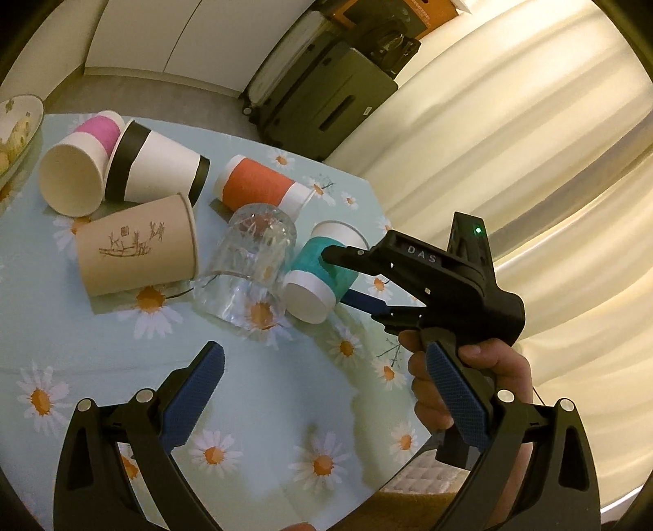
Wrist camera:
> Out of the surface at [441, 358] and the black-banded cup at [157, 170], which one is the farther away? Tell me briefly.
My answer is the black-banded cup at [157, 170].
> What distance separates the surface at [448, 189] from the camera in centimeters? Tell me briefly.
It's 83.4 cm away.
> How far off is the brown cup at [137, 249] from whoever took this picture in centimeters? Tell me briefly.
Depth: 12.4 cm.
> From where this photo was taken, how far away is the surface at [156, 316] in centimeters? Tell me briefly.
The depth is 16.1 cm.
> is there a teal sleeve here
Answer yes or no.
yes
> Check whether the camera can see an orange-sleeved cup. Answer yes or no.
yes
